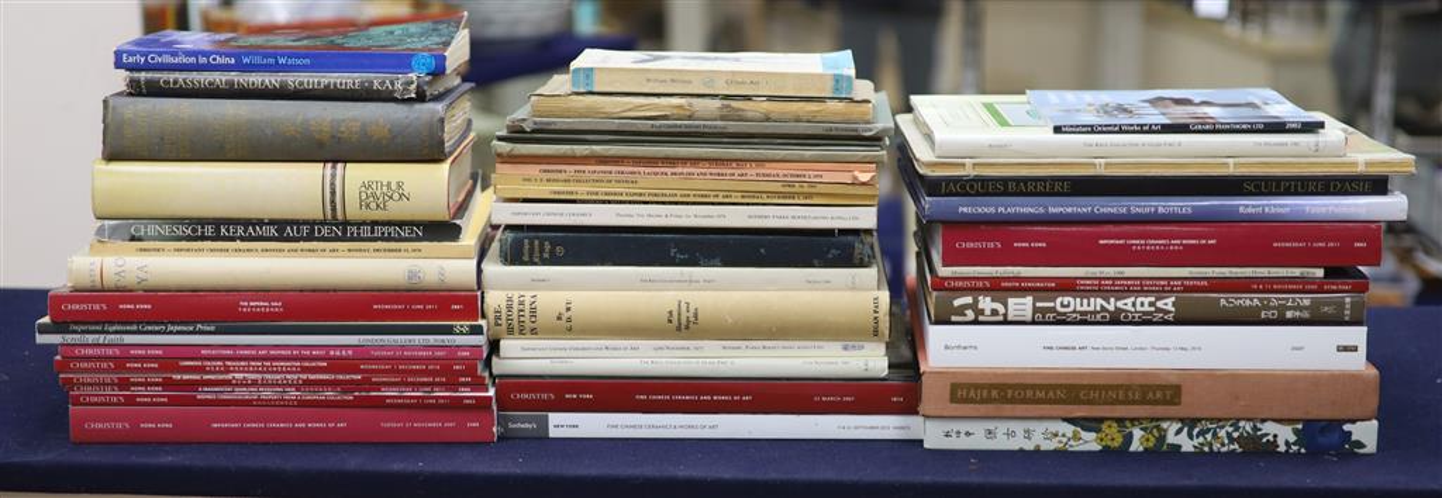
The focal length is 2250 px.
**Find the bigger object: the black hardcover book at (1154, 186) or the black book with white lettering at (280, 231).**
The black hardcover book

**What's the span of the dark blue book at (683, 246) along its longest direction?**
~0.8 feet

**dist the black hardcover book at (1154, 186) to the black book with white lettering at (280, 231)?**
~1.8 feet

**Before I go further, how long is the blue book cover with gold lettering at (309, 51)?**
~0.7 feet

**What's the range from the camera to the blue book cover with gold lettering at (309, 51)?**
~4.6 feet

